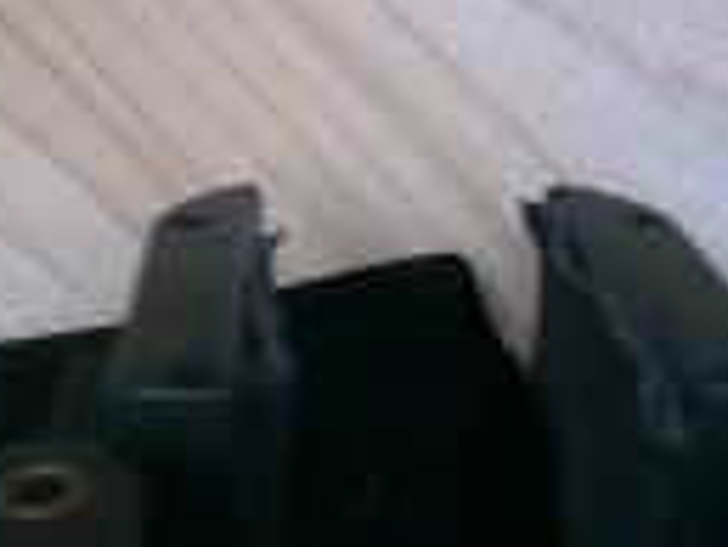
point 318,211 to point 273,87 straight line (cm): 1.3
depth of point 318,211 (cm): 11.4
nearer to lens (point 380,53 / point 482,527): point 482,527
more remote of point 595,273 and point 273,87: point 273,87
